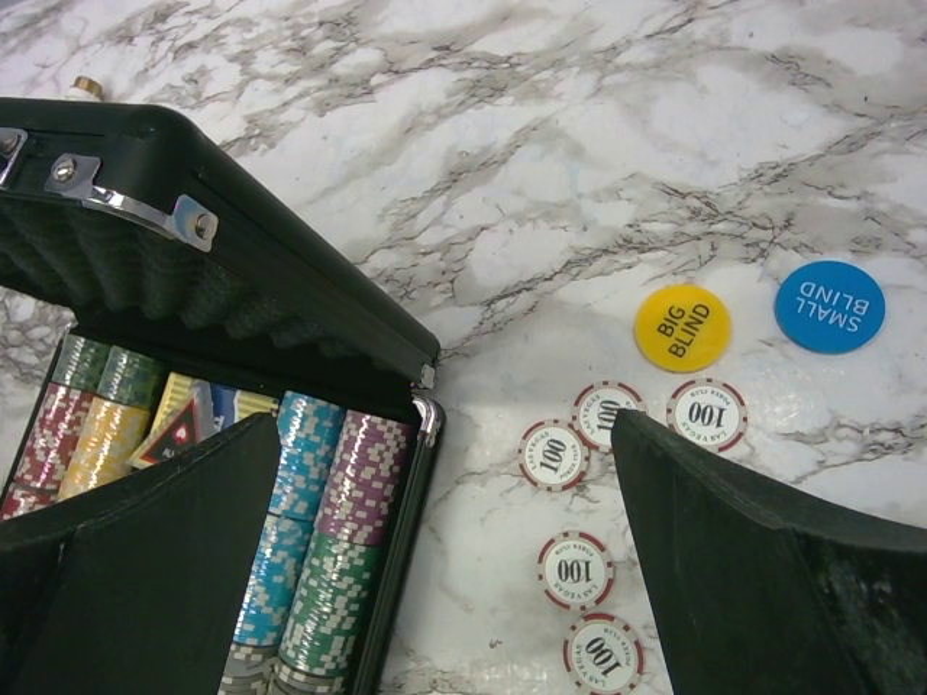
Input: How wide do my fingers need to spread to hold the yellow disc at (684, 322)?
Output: 2.0 inches
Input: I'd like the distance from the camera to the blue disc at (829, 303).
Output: 11.6 inches
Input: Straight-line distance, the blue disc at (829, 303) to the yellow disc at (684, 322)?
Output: 2.8 inches
